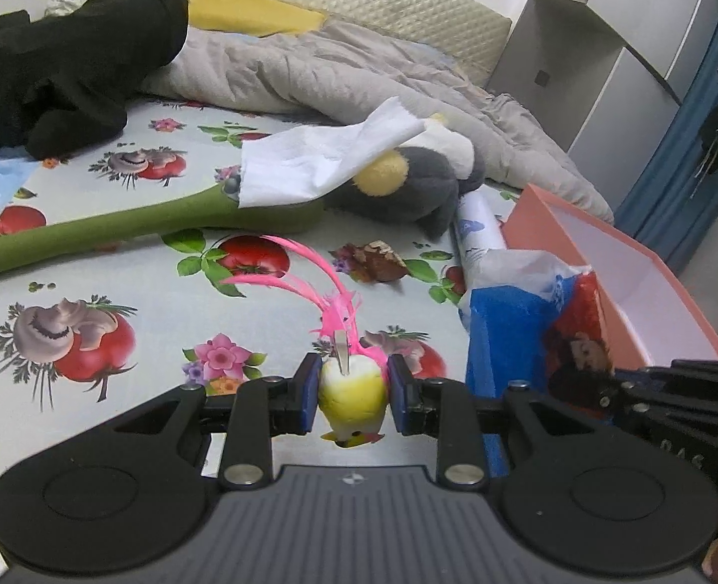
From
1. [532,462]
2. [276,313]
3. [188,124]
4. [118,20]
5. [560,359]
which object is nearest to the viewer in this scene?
[532,462]

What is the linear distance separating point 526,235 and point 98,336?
44.4cm

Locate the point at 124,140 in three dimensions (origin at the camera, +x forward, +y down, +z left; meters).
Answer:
(0.397, -0.199, 0.312)

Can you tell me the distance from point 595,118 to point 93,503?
7.254 feet

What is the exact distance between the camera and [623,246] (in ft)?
1.575

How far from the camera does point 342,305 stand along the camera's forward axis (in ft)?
0.578

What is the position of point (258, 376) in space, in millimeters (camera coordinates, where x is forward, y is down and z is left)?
(250, 59, 70)

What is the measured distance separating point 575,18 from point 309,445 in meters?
2.309

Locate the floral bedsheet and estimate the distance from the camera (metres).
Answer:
(155, 281), 0.273 metres

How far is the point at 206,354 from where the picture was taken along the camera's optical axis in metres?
0.246

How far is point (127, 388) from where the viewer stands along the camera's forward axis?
201 mm

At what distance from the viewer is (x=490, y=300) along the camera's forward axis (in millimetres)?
183

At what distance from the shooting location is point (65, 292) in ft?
0.741

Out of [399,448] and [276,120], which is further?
[276,120]

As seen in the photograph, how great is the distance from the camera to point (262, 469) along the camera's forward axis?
0.203ft

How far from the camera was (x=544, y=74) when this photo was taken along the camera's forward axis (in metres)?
1.774

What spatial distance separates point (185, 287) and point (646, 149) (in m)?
2.570

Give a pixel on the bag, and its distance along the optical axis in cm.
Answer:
(521,332), 17.7 cm

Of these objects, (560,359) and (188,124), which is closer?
(560,359)

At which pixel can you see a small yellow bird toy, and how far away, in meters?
[353,400], 0.127 meters
